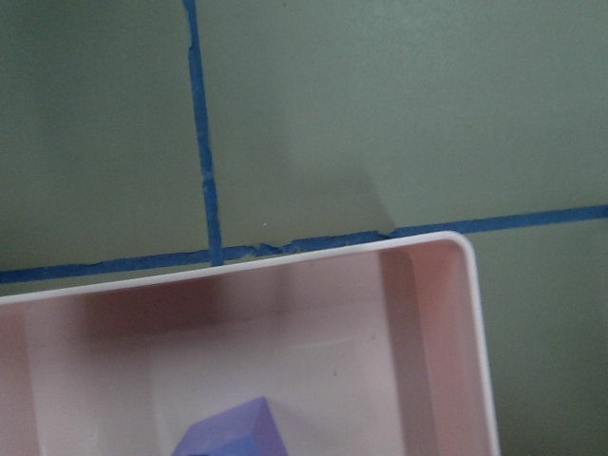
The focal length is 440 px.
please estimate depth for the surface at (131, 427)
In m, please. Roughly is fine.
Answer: Estimated at 0.34 m.
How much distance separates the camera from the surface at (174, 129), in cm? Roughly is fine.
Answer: 35 cm, roughly.
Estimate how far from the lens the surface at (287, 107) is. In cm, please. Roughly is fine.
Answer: 34 cm, roughly.
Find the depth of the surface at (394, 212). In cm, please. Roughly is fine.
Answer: 34 cm from the camera.
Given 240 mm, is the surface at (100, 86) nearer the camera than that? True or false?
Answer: False.
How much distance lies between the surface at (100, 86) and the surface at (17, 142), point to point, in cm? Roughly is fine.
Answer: My estimate is 8 cm.
